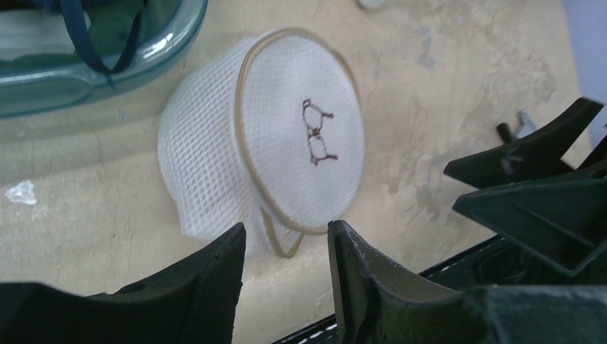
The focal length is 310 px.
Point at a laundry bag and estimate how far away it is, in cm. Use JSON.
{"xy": [262, 132], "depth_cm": 20.8}
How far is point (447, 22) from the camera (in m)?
0.403
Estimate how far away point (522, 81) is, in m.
0.464
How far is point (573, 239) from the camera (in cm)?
19.2
